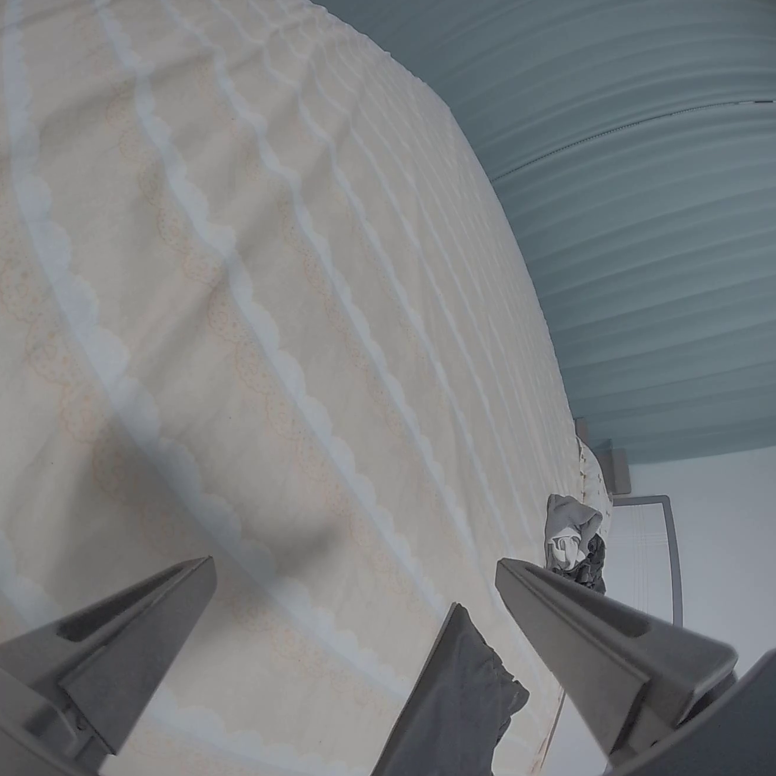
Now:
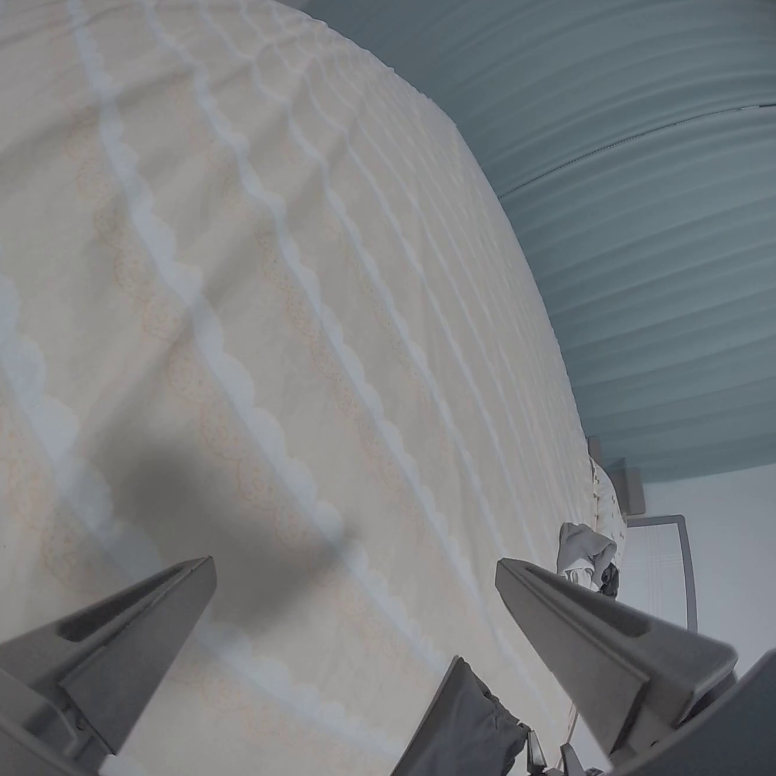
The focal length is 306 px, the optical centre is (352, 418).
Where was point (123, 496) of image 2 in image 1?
[168, 417]
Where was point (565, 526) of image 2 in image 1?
[552, 497]
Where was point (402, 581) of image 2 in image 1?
[405, 520]
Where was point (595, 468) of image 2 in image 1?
[581, 447]
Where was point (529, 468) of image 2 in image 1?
[517, 436]
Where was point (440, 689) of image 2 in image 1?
[441, 634]
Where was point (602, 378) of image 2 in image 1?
[590, 360]
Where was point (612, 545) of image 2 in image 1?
[598, 516]
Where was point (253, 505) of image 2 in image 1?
[279, 434]
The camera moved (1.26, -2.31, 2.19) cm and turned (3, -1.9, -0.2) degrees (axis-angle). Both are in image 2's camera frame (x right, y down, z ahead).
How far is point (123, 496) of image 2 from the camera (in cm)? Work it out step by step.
Match in image 1: (168, 417)
Lens distortion: too large to triangulate
Depth by eye ≈ 9.5 cm
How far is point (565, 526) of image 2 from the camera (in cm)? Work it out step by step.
Match in image 1: (552, 497)
Lens distortion: too large to triangulate
Depth by eye ≈ 57.0 cm
